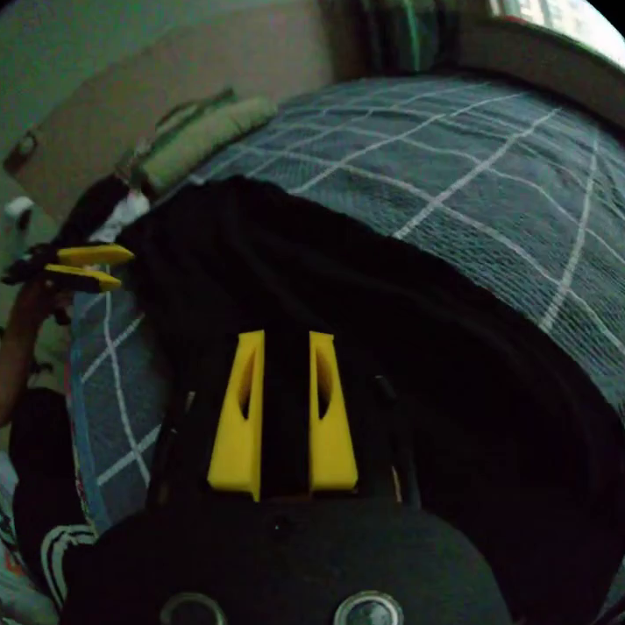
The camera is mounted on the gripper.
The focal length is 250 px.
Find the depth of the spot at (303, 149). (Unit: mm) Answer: 572
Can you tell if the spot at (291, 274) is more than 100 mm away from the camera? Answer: yes
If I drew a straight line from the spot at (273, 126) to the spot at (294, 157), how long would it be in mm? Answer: 425
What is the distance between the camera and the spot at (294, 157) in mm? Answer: 558
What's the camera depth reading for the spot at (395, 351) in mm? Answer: 230
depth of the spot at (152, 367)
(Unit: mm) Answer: 312
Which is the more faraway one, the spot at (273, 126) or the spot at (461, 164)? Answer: spot at (273, 126)
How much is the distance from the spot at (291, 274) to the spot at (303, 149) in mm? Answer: 462
